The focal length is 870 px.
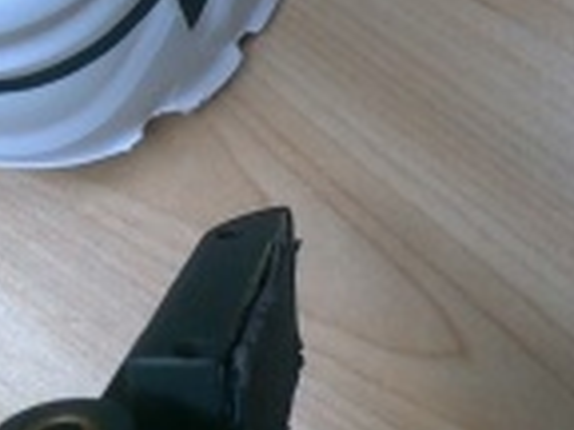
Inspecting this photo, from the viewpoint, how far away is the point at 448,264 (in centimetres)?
14.8

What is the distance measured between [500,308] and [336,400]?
0.03 metres

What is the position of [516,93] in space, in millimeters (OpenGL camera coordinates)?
(41, 22, -150)

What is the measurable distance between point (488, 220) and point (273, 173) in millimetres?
39

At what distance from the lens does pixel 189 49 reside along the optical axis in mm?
148

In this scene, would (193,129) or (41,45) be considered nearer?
(41,45)

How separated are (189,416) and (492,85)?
98mm

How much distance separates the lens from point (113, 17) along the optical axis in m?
0.13

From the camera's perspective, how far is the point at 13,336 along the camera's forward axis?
0.16m

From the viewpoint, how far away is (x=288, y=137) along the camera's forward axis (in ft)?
0.52

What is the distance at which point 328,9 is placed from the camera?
16.0 cm

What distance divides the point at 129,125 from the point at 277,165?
2.6 cm

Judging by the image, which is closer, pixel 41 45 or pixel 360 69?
pixel 41 45

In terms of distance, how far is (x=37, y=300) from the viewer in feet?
0.53

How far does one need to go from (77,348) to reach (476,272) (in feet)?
0.23

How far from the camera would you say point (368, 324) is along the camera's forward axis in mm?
149

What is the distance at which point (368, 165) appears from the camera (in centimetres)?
15.3

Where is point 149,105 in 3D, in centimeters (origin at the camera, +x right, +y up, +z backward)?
(-2.2, 1.8, -14.9)

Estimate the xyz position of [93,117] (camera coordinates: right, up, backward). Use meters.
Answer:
(-0.030, 0.016, -0.145)

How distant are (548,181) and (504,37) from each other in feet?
0.09

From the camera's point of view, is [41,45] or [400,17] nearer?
[41,45]
